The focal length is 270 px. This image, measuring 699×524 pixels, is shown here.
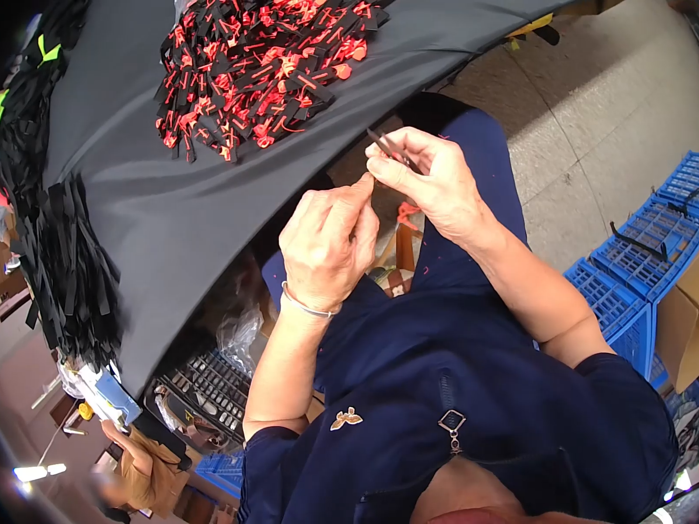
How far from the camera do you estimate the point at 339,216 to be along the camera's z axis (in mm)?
203

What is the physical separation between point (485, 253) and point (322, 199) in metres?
0.158

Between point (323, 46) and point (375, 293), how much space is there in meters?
0.353

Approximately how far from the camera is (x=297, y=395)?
0.938 feet

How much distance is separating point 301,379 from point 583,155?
1.272 metres

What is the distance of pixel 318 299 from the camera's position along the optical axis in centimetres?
23.6

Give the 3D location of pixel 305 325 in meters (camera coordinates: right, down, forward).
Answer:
(-0.043, 0.062, 0.254)

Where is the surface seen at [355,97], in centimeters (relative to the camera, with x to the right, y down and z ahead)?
(0.3, -15.6, 22.1)

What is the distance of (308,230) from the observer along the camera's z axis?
0.678 ft

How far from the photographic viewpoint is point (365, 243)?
233 millimetres

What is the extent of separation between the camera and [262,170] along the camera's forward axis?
26.0 centimetres

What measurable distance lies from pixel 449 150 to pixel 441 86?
78.9cm

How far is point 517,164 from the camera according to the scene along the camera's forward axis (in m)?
0.854

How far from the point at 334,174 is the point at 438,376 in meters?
0.216

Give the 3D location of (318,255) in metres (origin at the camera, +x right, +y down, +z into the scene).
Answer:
(-0.023, -0.005, 0.196)

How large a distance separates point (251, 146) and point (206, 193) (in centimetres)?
8.0

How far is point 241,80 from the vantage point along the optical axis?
0.198 metres

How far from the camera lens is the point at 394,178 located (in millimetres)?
214
